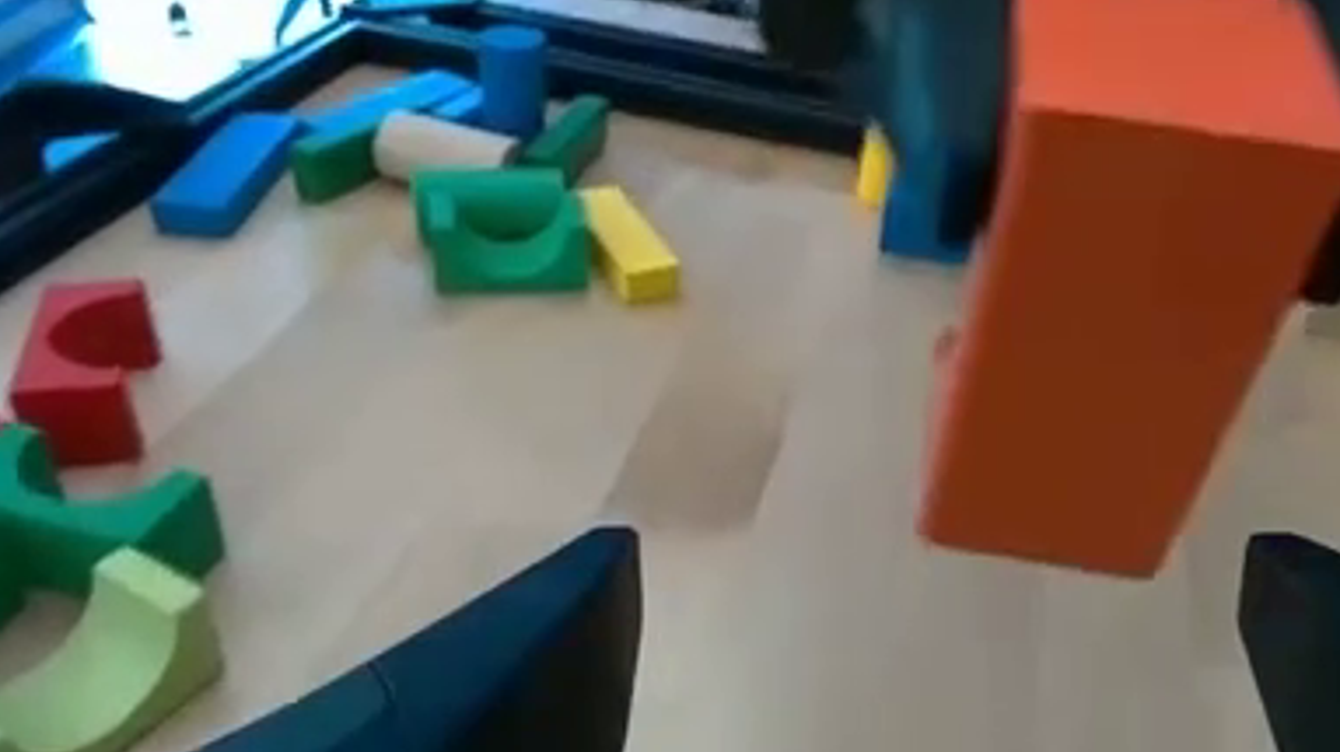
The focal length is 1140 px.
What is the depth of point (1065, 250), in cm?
9.9
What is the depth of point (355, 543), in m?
0.328
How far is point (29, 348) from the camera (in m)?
0.338
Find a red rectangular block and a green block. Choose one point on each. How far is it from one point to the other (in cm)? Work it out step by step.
Red rectangular block: pixel (1187, 141), depth ~ 9.1 cm
Green block: pixel (5, 487), depth ~ 28.9 cm
Difference in the image plane ~ 24.2 cm
Depth difference = 28.9 - 9.1 = 19.8 cm
Straight-line distance = sqrt(difference in the image plane**2 + depth difference**2) = sqrt(24.2**2 + 19.8**2) = 31.3 cm
